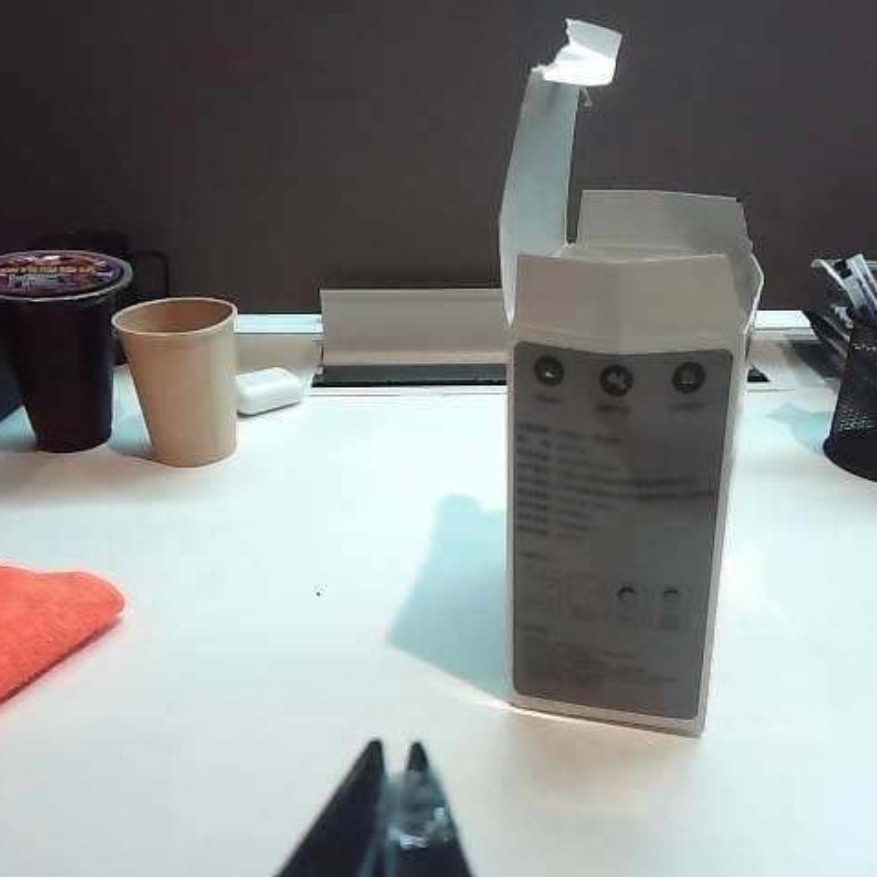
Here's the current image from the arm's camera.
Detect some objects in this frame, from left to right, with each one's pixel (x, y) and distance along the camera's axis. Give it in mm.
1. beige paper cup: [179, 351]; 493 mm
2. white cardboard box: [629, 338]; 259 mm

